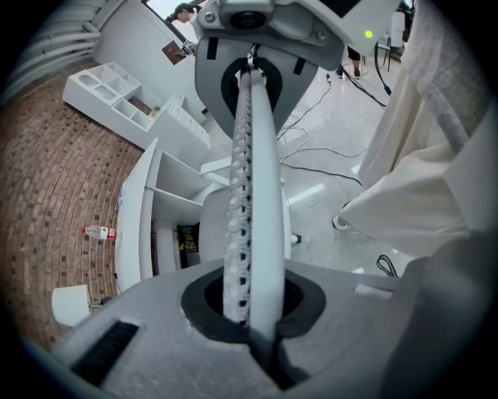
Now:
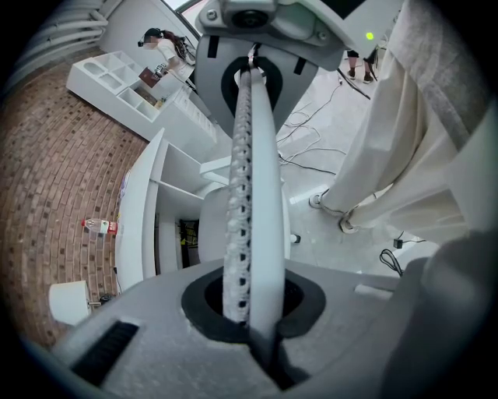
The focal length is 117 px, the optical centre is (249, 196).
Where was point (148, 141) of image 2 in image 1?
[143, 150]
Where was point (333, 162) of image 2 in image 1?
[323, 161]
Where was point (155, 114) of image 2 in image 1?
[149, 124]
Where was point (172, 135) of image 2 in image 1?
[165, 144]
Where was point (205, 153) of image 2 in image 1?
[200, 160]
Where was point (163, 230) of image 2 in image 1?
[160, 236]
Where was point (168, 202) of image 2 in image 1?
[165, 208]
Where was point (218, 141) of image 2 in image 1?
[212, 147]
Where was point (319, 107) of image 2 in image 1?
[308, 108]
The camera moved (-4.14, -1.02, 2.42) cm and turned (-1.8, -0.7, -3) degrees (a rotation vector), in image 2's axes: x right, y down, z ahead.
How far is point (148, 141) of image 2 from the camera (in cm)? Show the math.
Match in image 1: (143, 150)
Lens distortion: too large to triangulate
Depth ≈ 110.6 cm
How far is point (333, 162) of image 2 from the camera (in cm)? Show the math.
Match in image 1: (323, 161)
Lens distortion: too large to triangulate
Depth ≈ 78.0 cm
